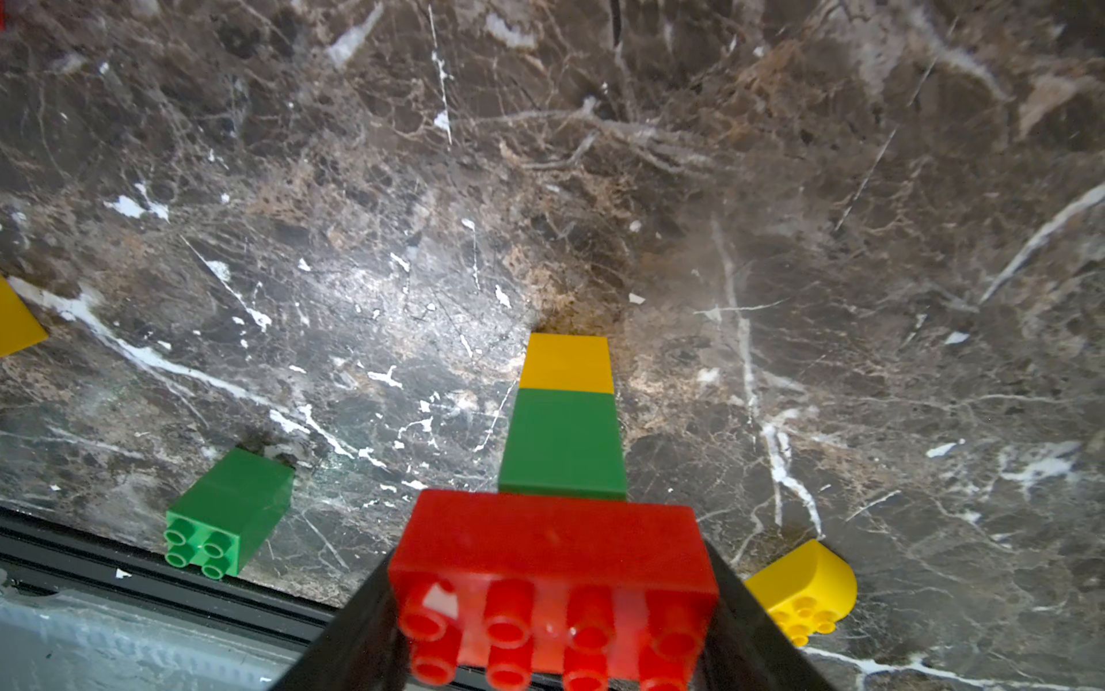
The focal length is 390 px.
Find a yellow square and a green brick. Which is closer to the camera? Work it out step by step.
Yellow square: at (566, 361), depth ≈ 14.2 cm
Green brick: at (224, 516), depth ≈ 17.4 cm
Compare the depths: 14.2 < 17.4
Closer: yellow square
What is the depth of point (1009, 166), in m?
0.12
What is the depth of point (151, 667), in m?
0.30
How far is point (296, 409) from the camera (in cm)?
18.7
